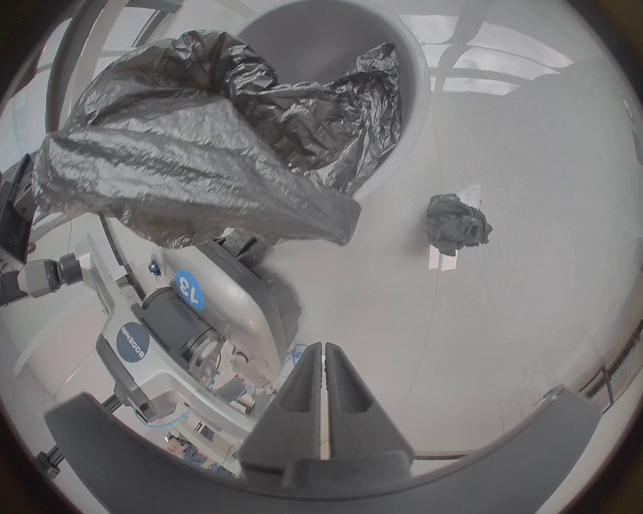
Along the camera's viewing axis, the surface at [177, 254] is 30.6 cm out.
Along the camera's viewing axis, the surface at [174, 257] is 30.8 cm out.
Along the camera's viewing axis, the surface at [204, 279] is 30.1 cm out.
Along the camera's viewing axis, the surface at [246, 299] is 31.2 cm out.
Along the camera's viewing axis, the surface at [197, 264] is 30.2 cm out.
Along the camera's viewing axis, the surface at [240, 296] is 31.0 cm out.
